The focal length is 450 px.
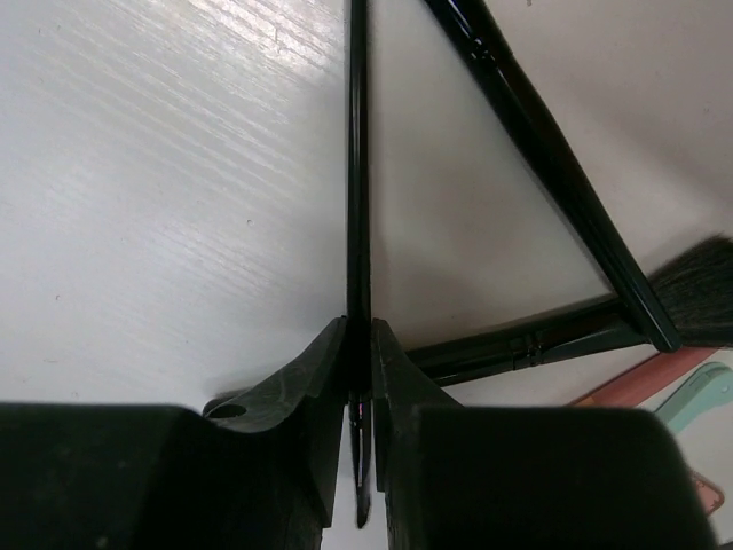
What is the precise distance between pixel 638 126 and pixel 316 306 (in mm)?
115

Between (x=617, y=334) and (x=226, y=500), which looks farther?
(x=617, y=334)

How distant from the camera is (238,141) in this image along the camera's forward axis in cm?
13.1

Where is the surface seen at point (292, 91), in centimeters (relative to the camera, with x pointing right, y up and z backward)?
(-2.4, 5.1, -12.7)

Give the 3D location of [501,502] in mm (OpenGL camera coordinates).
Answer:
(8, -15, -30)

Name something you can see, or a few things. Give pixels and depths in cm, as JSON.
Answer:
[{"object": "thicker brush", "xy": [550, 149], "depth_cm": 12.9}, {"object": "bristled brush", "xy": [538, 340], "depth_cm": 15.3}, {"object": "thin black brush", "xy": [357, 172], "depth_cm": 13.3}, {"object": "pink palette", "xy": [641, 384], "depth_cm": 16.4}, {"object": "teal stick", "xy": [701, 403], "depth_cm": 17.0}]

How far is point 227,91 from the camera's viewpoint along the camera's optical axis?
0.414 feet

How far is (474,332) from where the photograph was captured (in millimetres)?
157

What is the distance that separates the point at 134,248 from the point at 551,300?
138 mm

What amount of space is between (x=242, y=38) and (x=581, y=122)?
100 mm

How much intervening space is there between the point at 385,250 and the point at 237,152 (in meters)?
0.054

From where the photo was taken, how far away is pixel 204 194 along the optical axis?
13.6 cm

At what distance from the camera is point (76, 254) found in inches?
5.59

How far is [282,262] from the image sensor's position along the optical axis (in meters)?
0.145

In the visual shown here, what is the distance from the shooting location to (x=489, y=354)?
6.02 inches

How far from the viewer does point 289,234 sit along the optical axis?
14.2 cm

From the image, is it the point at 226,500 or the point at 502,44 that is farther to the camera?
the point at 502,44
